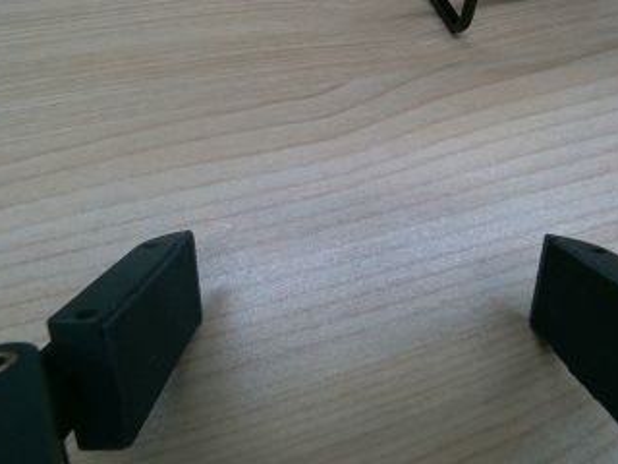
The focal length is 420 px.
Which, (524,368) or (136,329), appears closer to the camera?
(136,329)

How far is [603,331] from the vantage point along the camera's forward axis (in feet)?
0.227

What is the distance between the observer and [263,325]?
0.101 meters

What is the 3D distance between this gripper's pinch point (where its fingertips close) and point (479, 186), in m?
0.040

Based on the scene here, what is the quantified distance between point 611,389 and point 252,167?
0.321 ft

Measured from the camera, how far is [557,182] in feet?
0.386

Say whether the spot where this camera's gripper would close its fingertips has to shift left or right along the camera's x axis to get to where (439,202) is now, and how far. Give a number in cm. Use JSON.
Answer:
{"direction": "right", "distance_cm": 2.1}

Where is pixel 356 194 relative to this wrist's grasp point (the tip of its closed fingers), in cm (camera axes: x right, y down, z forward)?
(-0.2, -1.7, 0.5)

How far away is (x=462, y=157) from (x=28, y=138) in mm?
131

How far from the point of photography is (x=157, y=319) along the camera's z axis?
0.072m

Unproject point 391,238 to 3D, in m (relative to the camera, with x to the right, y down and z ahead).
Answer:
(0.022, 0.002, 0.110)

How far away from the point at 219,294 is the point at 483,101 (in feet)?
0.334

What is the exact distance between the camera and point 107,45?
0.149 meters

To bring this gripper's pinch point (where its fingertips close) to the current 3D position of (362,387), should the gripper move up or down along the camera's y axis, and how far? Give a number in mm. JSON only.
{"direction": "down", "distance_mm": 28}

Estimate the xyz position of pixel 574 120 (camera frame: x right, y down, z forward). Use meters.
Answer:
(0.084, -0.035, 0.128)

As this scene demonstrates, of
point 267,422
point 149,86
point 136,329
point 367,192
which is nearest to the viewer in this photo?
point 136,329

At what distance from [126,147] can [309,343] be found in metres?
0.080

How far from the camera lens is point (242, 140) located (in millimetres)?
127

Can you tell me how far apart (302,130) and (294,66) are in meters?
0.028

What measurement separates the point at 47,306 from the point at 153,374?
0.050 m

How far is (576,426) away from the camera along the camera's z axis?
0.088m

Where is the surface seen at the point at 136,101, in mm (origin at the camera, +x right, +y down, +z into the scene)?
(-55, -42, 136)

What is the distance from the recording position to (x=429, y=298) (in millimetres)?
102

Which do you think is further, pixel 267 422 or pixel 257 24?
pixel 257 24

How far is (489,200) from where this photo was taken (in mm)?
115

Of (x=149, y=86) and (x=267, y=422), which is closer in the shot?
(x=267, y=422)

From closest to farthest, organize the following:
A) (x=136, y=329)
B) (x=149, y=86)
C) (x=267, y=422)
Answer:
(x=136, y=329) < (x=267, y=422) < (x=149, y=86)
